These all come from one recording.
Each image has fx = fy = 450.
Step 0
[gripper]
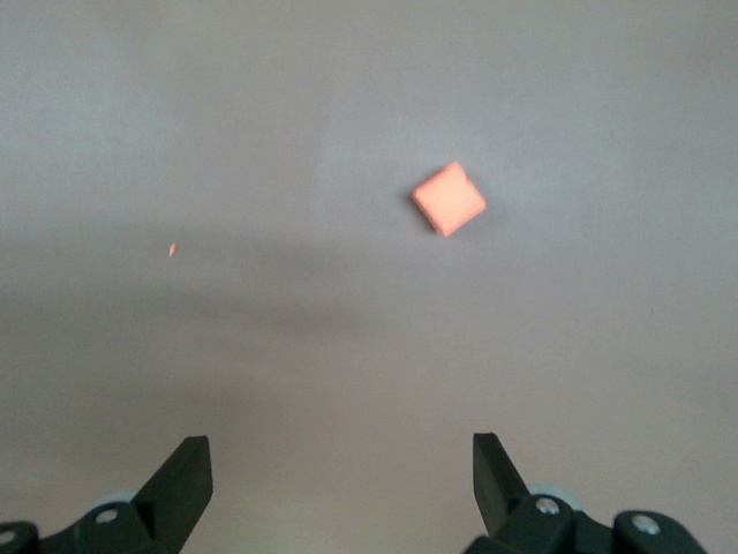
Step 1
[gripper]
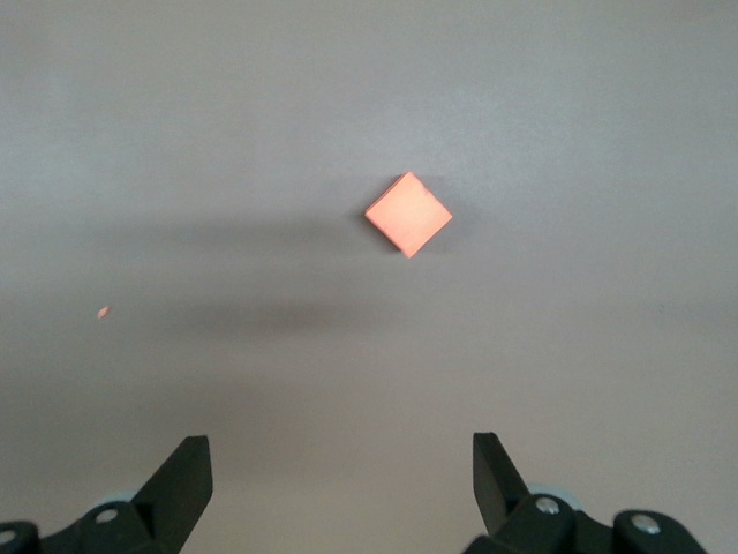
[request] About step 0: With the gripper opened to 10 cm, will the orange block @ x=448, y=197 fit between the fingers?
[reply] yep
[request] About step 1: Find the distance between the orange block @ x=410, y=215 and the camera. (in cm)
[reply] approx. 45.0 cm
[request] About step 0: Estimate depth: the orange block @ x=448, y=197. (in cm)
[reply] approx. 53.5 cm
